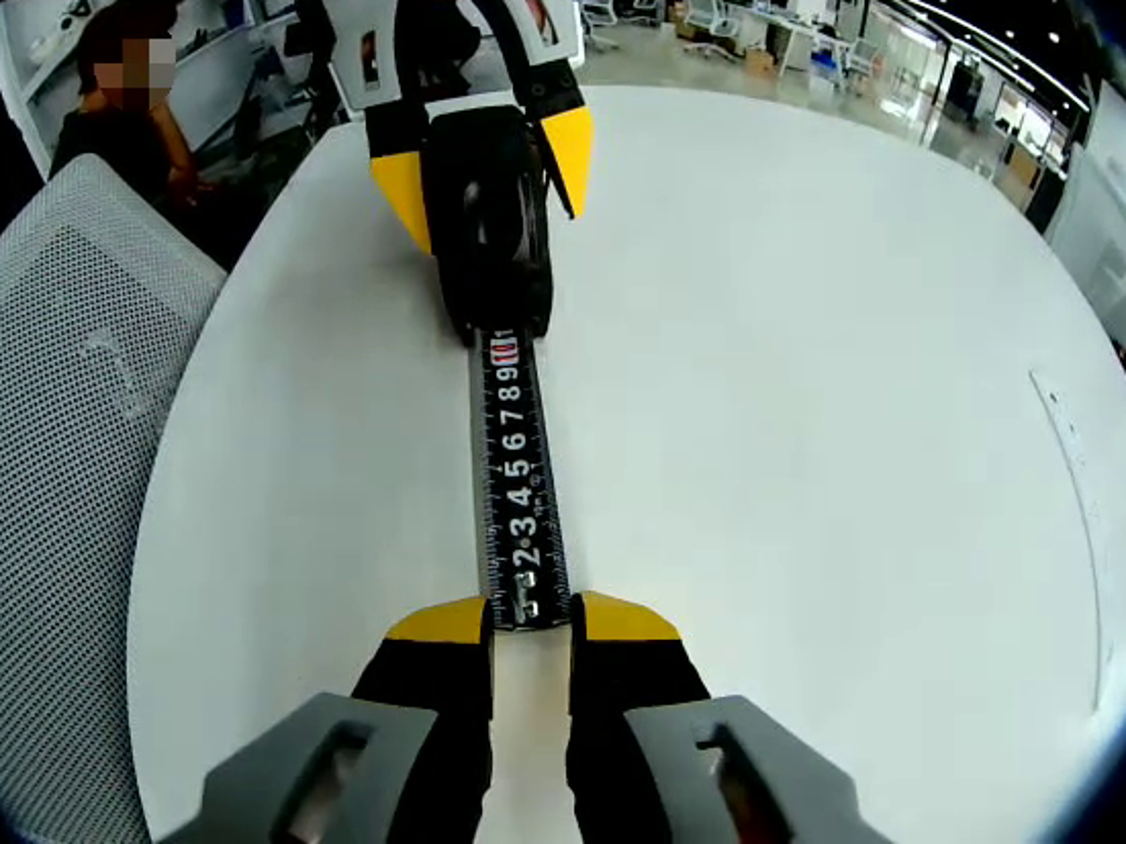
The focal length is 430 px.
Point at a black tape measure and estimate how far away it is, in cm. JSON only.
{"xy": [526, 583], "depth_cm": 11.7}
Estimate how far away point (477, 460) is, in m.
0.15
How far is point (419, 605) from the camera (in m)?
0.12
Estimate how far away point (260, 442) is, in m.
0.16
